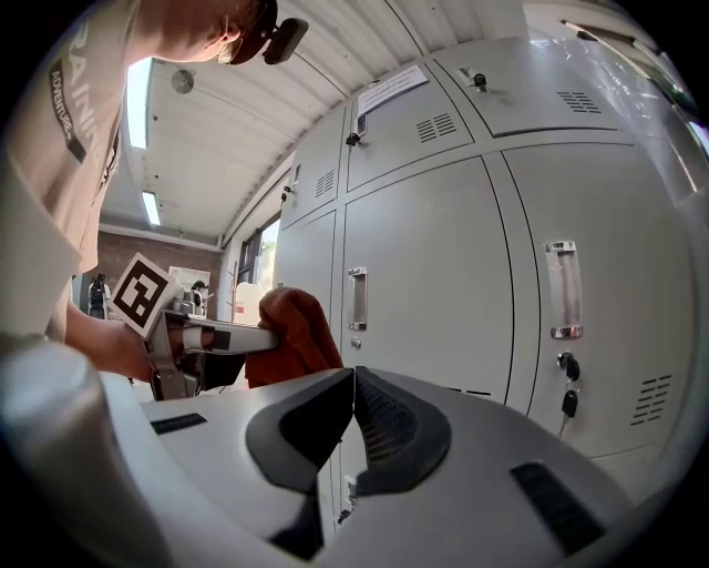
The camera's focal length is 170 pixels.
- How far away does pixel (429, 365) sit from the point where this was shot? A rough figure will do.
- Approx. 20 cm
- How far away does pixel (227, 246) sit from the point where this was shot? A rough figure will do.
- Approx. 333 cm
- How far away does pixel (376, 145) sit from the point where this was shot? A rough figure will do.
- Approx. 30 cm
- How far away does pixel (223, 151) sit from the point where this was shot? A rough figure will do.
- Approx. 143 cm
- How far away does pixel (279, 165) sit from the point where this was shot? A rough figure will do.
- Approx. 167 cm
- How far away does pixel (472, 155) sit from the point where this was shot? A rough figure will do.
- Approx. 18 cm
